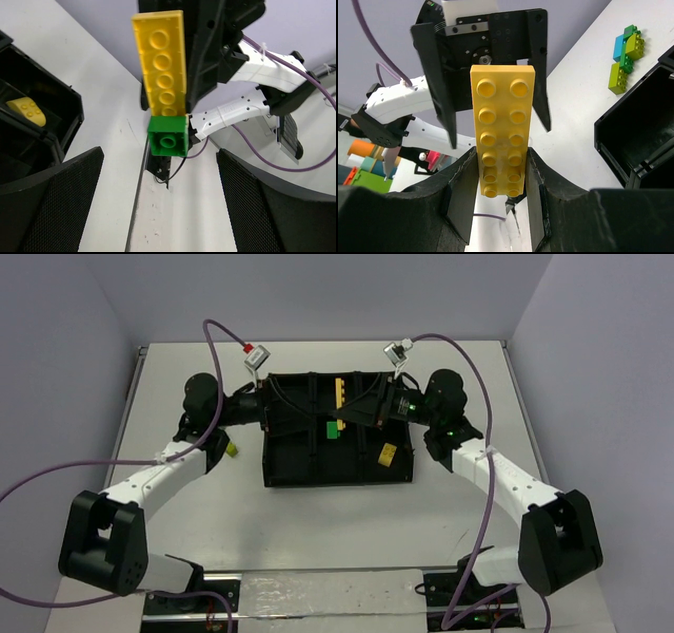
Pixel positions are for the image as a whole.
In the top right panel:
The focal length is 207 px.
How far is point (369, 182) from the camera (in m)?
2.172
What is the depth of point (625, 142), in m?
0.386
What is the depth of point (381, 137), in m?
0.455
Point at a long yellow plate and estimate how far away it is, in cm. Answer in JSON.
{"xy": [502, 136], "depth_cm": 12.1}
